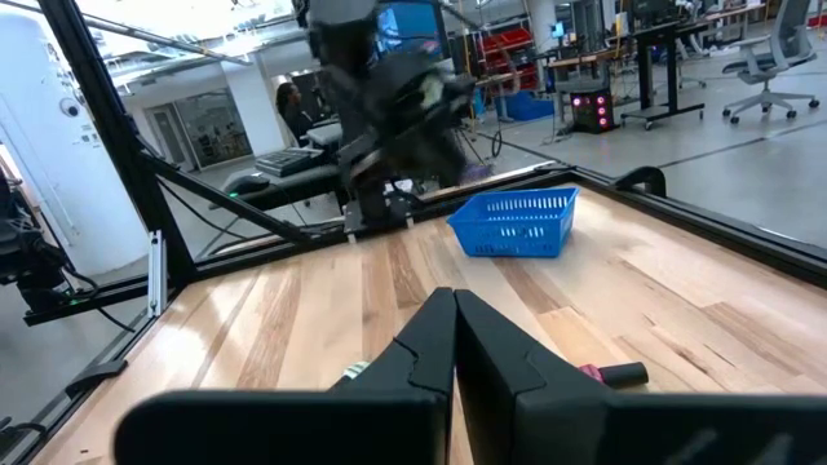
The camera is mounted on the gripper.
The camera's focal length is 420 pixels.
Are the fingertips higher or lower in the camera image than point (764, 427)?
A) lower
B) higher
B
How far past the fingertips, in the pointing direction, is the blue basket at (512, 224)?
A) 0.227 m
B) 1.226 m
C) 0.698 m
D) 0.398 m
D
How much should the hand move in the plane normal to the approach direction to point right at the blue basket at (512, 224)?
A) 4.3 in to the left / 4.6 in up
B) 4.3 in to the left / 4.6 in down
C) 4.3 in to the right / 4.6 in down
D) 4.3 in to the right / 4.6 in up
C
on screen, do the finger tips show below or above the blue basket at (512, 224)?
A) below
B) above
A
